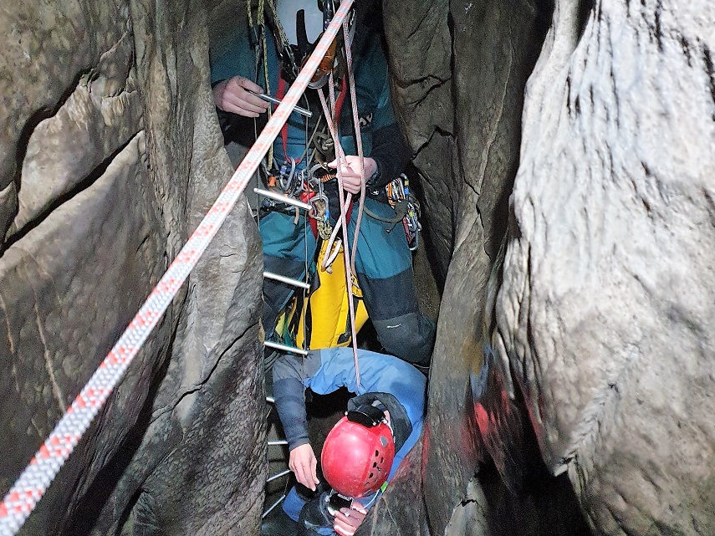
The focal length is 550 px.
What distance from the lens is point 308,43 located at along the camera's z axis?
7.99 feet

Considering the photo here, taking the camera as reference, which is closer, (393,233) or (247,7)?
(247,7)

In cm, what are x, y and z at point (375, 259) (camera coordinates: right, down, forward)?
(10, -5, 302)

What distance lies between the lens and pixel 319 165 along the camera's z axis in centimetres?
278

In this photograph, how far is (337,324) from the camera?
3.09 metres

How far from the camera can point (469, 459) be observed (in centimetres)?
181

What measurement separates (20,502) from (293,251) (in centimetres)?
211

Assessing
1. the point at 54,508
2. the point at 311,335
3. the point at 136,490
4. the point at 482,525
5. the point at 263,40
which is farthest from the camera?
the point at 311,335

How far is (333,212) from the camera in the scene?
9.59ft

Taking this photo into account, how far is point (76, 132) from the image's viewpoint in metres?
1.19

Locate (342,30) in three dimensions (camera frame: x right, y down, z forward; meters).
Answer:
(-0.07, -1.07, 2.46)

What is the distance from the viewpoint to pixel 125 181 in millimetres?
1430

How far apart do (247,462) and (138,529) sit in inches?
21.5

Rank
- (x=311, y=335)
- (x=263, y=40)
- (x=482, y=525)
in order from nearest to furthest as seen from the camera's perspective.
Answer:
(x=482, y=525) < (x=263, y=40) < (x=311, y=335)

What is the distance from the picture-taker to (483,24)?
2031 mm

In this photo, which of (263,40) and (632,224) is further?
(263,40)

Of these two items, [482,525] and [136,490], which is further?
[136,490]

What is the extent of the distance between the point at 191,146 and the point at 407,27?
117 cm

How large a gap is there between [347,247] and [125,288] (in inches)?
60.1

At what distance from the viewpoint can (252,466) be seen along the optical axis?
2709mm

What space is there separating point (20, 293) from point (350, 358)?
2014 millimetres

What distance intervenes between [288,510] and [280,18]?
8.58ft

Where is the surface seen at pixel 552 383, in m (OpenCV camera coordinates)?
(0.34, 0.20, 0.96)
